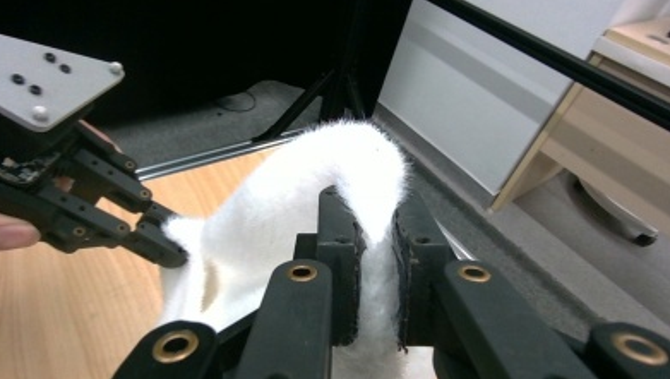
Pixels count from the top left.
Given the surface at (388,330) and the surface at (614,306), the farther one from the lens is the surface at (614,306).
The actual distance between the surface at (643,84) and the surface at (614,306) is close to 0.74 m.
The surface at (643,84) sits 0.98 m from the camera.
The surface at (120,60) lies at roughly 1.24 m from the camera.
The surface at (160,31) is at a depth of 1.23 m.
